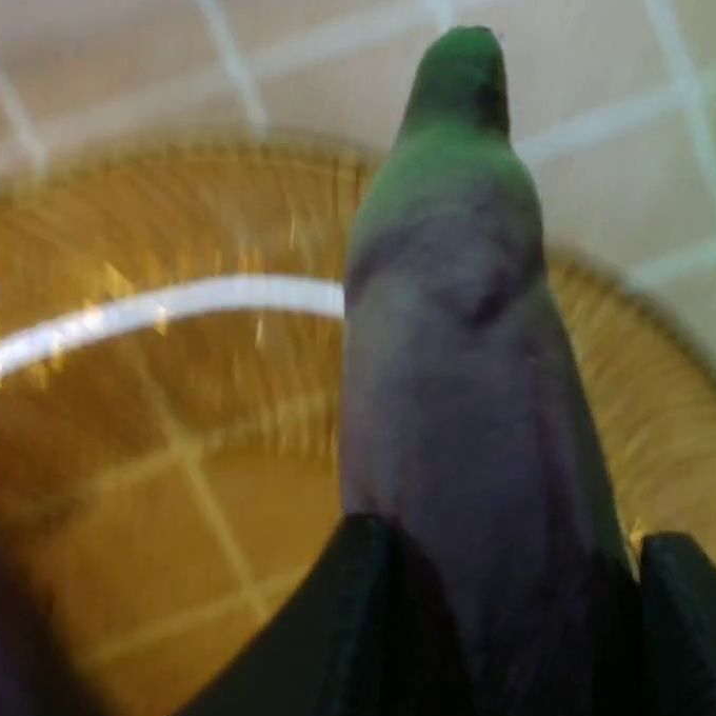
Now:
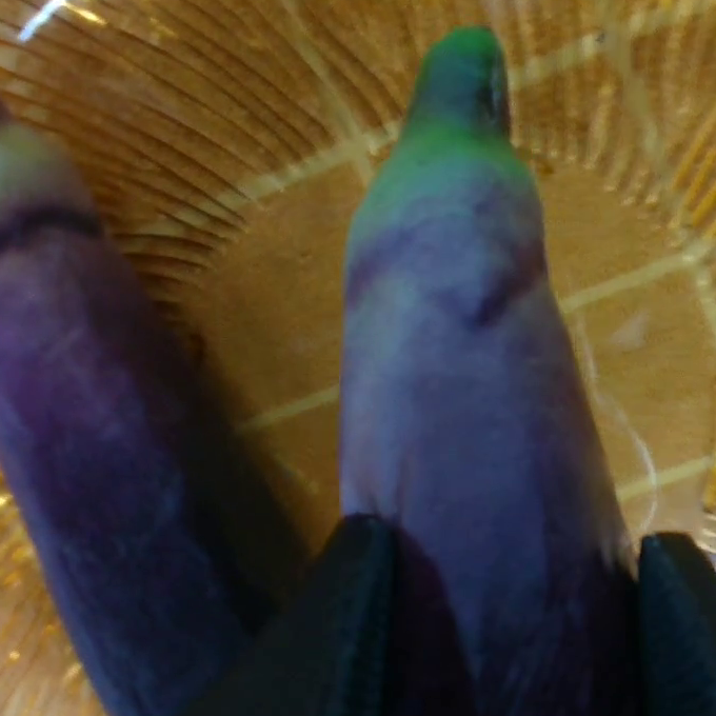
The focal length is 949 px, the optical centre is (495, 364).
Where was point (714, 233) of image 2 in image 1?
hidden
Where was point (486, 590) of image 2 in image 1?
moved
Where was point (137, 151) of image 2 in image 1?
[13, 457]
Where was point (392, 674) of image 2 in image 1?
on the gripper
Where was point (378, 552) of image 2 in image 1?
on the gripper
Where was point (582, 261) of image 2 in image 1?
hidden
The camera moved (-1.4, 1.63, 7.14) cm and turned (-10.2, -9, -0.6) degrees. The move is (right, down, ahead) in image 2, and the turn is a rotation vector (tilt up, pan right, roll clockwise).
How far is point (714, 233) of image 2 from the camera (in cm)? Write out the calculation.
Same point in image 1: hidden, so can't triangulate
Depth by eye ≈ 16.9 cm
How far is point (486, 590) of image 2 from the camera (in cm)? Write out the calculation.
Same point in image 1: it moved, so can't triangulate
Depth by eye ≈ 10.2 cm
